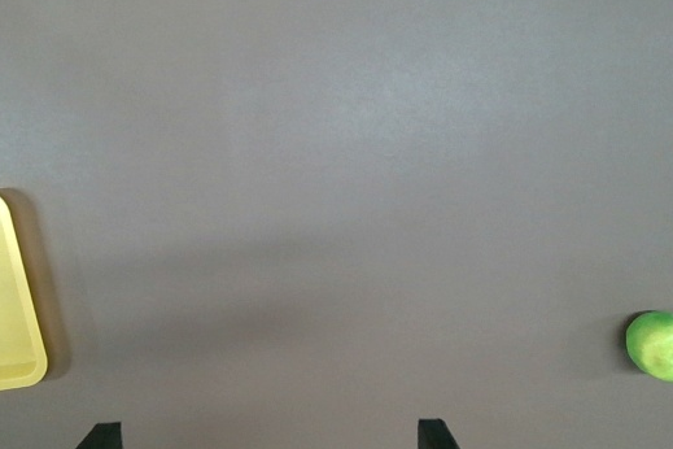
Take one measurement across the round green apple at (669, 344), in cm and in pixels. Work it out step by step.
Real size ≈ 7.8 cm
Edges: (669, 313), (669, 380)
Size in pixels = 380 - 313 = 67 px
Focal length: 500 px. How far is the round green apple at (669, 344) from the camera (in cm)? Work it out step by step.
Distance from the camera = focal length * real size / size in pixels = 500 * 7.8 / 67 = 58.2 cm
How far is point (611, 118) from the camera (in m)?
0.590
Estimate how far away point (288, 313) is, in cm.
65.4
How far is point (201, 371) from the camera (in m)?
0.675
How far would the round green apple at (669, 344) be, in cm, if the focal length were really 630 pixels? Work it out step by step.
Distance from the camera = focal length * real size / size in pixels = 630 * 7.8 / 67 = 73.3 cm
